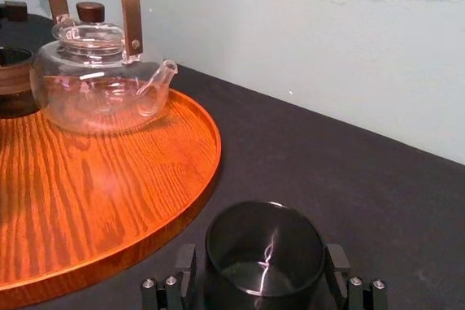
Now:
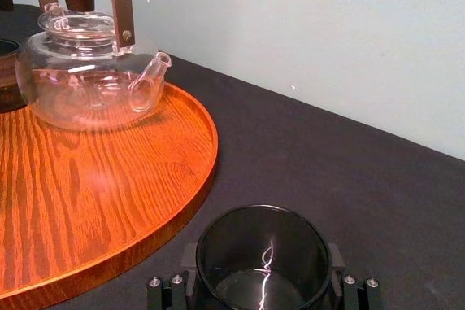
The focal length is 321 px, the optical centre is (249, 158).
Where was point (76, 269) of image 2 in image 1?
[94, 259]
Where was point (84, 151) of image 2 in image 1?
[95, 153]
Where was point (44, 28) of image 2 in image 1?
[57, 38]
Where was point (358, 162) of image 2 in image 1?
[353, 162]
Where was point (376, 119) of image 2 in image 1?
[370, 122]
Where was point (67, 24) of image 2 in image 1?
[77, 33]
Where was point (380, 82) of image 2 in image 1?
[373, 87]
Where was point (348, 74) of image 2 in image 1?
[342, 80]
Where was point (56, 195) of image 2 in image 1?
[71, 193]
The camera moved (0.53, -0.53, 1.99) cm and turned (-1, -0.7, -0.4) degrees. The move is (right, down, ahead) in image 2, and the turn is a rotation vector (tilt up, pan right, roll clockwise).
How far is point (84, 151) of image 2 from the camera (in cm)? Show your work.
In image 1: (95, 153)
Lens distortion: small
With the camera's turn undone = (95, 153) rotated by (1, 0.7, 0.4) degrees = (100, 146)
Parallax in x = 100 - 84 = 16 px
Pixels from centre = 100 - 249 = -149 px
Depth = (focal length * move right - pixels from centre * move ahead) / parallax = (321 * 0.53 - (-149) * 1.99) / 16 = (170.13 - (-296.51)) / 16 = 466.64 / 16 = 29.2 cm
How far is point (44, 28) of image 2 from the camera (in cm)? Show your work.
In image 1: (57, 38)
Lens distortion: small
With the camera's turn undone = (57, 38) rotated by (1, 0.7, 0.4) degrees = (62, 31)
Parallax in x = 62 - 44 = 18 px
Pixels from centre = 62 - 249 = -187 px
Depth = (focal length * move right - pixels from centre * move ahead) / parallax = (321 * 0.53 - (-187) * 1.99) / 18 = (170.13 - (-372.13)) / 18 = 542.26 / 18 = 30.1 cm
